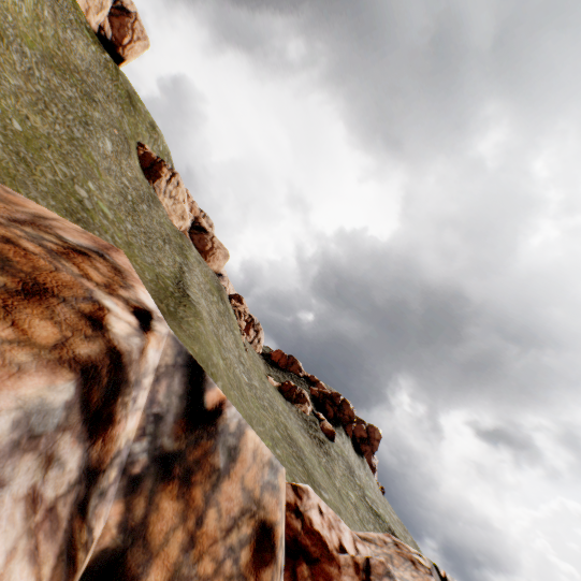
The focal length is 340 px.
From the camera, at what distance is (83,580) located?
2.84 meters

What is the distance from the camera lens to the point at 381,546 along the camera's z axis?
46.1 ft

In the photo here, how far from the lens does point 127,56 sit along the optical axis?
7145 centimetres

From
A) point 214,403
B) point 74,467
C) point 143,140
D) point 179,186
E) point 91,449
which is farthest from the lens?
point 143,140

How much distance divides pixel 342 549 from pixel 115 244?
26.0 meters

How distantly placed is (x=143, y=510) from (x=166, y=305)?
26192 millimetres

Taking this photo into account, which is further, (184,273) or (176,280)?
(184,273)

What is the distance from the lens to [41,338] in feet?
8.17

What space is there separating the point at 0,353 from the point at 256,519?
3.83 m

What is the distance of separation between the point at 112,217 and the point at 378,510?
4924 cm

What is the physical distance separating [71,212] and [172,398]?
25.8 m

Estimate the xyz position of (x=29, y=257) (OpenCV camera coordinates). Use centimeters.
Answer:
(-222, -28, 295)

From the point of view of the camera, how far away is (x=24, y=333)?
241 cm

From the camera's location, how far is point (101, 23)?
65.2m

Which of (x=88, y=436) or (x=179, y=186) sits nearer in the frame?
(x=88, y=436)

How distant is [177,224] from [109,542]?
192 feet

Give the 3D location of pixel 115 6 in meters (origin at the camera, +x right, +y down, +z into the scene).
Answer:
(-33.80, -54.52, 67.29)

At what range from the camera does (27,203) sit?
13.5ft

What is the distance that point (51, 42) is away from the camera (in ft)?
136

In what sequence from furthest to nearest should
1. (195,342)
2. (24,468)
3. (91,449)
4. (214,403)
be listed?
1. (195,342)
2. (214,403)
3. (91,449)
4. (24,468)

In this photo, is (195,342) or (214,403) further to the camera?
(195,342)

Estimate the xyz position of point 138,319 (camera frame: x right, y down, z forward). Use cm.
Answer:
(-159, 31, 359)

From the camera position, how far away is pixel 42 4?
40233 millimetres
